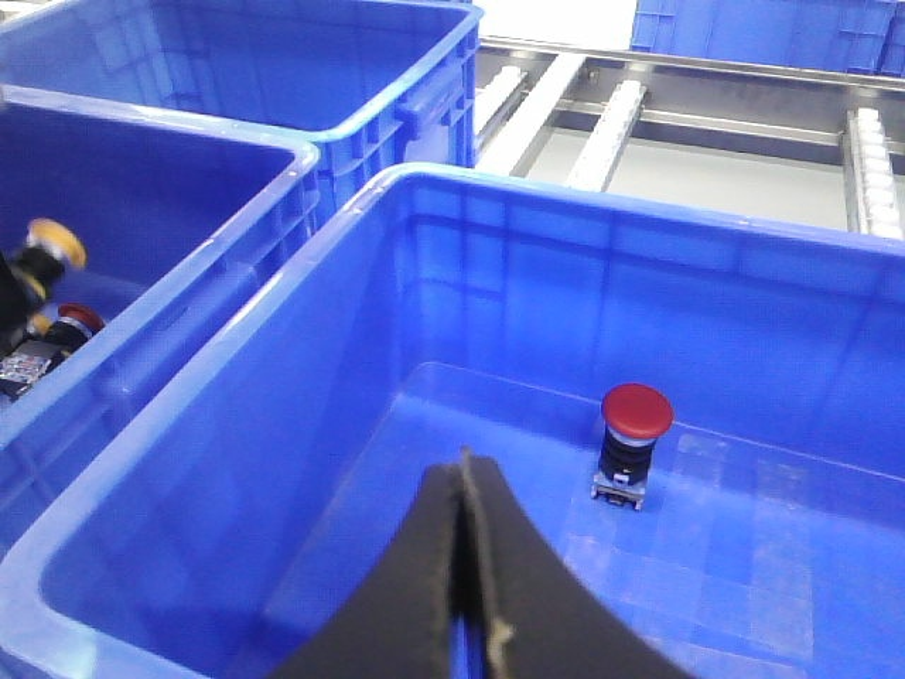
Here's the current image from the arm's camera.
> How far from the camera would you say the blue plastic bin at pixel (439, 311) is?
That's 46.9 cm.
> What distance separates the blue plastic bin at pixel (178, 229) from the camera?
The depth is 52.2 cm.
